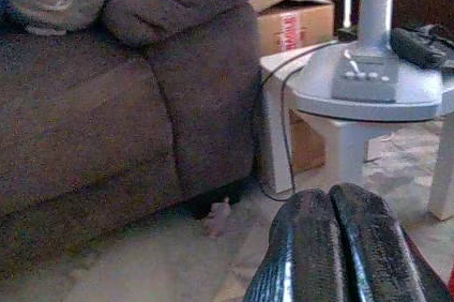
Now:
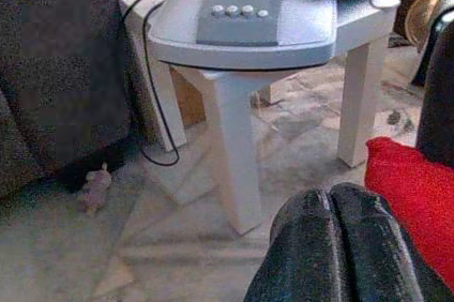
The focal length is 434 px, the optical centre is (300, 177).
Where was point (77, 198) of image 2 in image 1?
[202, 224]
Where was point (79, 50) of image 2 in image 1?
[229, 103]
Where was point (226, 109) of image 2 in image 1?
[346, 152]
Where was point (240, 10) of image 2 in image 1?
[367, 75]
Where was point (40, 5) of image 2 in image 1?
[209, 68]
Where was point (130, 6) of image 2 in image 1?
[271, 72]
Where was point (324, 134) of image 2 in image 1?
[416, 190]
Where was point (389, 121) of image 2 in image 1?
out of view
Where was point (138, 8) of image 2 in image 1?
[279, 73]
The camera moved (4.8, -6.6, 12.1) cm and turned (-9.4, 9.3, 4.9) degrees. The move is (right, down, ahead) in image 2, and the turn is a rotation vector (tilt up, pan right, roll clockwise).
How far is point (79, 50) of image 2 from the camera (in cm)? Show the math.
In image 1: (229, 103)
Lens distortion: small
Corrected for the turn = (229, 103) rotated by (9.4, -9.3, -4.9) degrees = (139, 32)
Parallax in x = 139 - 79 = 60 px
Pixels from centre = 139 - 300 = -161 px
Depth = (focal length × move right - pixels from centre × move ahead) / parallax = (434 × 4.8 - (-161) × 12.1) / 60 = (2083.2 - (-1948.1)) / 60 = 4031.3 / 60 = 67.2 cm
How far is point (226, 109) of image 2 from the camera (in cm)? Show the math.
In image 1: (346, 152)
Lens distortion: small
Corrected for the turn = (346, 152) rotated by (9.4, -9.3, -4.9) degrees = (270, 78)
Parallax in x = 270 - 226 = 44 px
Pixels from centre = 270 - 300 = -30 px
Depth = (focal length × move right - pixels from centre × move ahead) / parallax = (434 × 4.8 - (-30) × 12.1) / 44 = (2083.2 - (-363)) / 44 = 2446.2 / 44 = 55.6 cm
